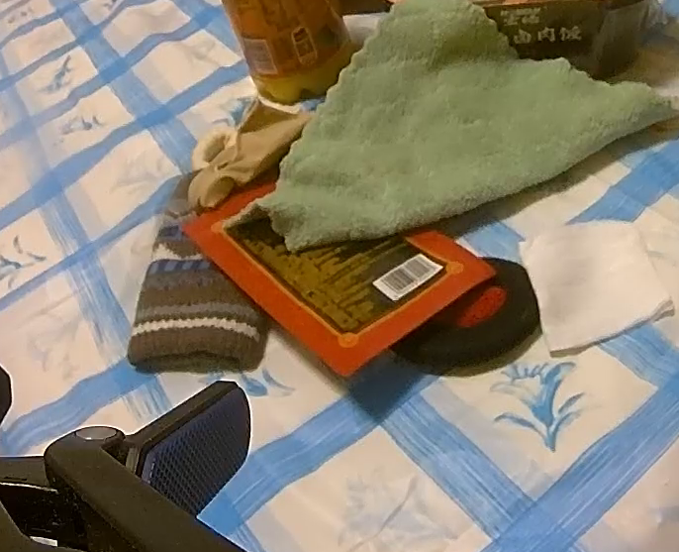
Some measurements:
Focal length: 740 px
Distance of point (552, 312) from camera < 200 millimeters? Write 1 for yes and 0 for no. 0
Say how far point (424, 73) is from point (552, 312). 179 millimeters
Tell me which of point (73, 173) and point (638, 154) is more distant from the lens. point (73, 173)
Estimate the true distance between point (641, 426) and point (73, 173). 479 millimeters
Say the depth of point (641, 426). 327 millimeters
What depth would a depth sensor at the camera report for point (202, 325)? 421 millimeters
